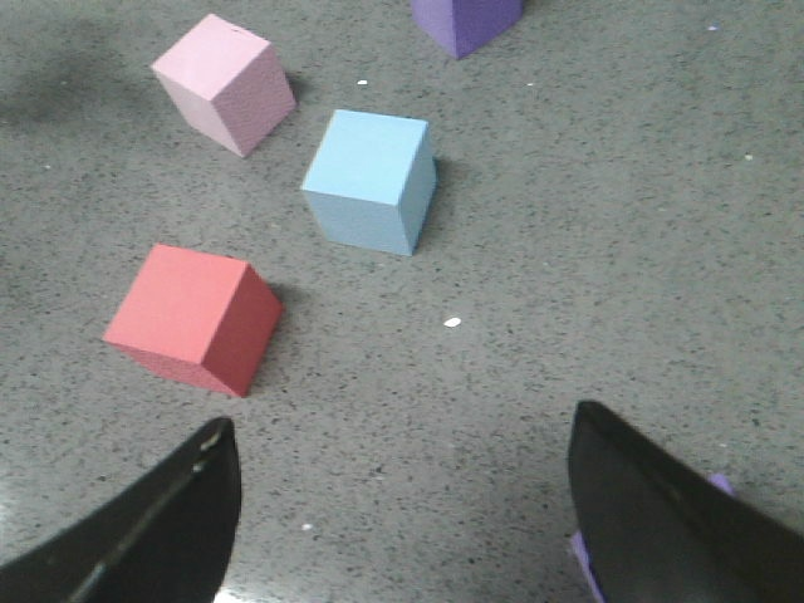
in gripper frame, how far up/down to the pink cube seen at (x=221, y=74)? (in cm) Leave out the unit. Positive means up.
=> 5.8
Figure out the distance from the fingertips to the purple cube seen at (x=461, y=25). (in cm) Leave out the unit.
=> 39.0
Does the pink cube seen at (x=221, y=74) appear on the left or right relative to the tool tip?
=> left
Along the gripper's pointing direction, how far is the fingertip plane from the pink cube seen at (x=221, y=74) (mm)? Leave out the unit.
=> 334
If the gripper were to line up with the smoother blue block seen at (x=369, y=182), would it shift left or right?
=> left
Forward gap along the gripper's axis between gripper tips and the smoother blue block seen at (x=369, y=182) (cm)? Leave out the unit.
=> 24.8
